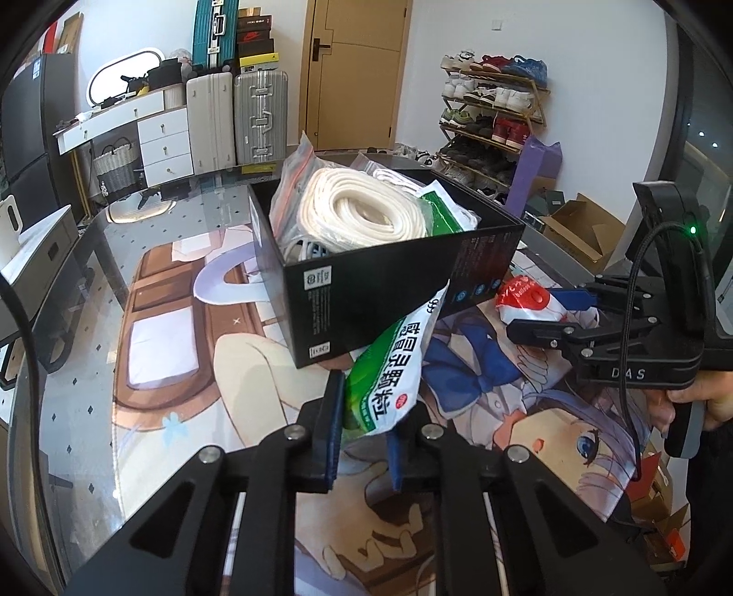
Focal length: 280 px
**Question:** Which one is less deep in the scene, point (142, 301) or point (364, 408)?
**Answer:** point (364, 408)

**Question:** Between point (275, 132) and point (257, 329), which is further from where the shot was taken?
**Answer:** point (275, 132)

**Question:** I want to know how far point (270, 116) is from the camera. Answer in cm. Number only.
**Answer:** 140.5

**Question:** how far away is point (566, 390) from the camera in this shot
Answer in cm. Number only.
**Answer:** 16.0

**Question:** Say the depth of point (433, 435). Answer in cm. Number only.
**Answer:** 7.7

